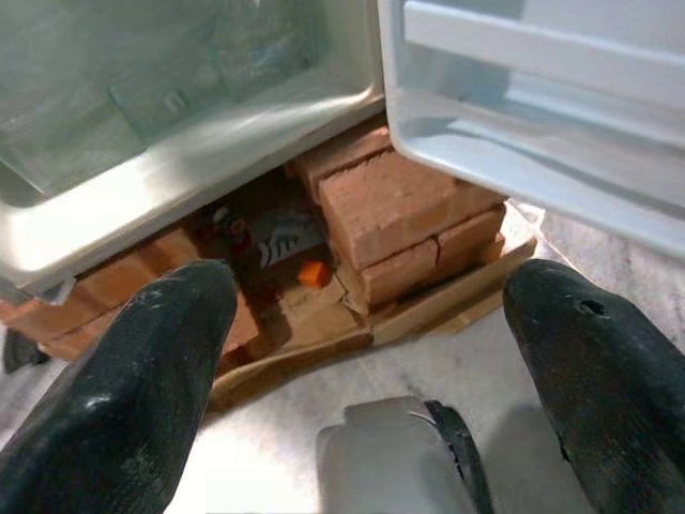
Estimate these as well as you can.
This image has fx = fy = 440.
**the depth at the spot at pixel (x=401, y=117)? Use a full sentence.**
Seen from the camera, the spot at pixel (x=401, y=117) lies at a depth of 35.4 cm.

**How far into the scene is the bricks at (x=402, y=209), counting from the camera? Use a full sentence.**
In camera coordinates, the bricks at (x=402, y=209) has a depth of 44.6 cm.

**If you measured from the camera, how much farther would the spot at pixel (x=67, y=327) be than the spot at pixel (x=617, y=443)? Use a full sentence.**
The additional distance from the camera to the spot at pixel (x=67, y=327), beyond the spot at pixel (x=617, y=443), is 41.7 cm.

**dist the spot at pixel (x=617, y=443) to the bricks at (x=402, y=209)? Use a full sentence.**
The distance of the spot at pixel (x=617, y=443) from the bricks at (x=402, y=209) is about 38.9 cm.

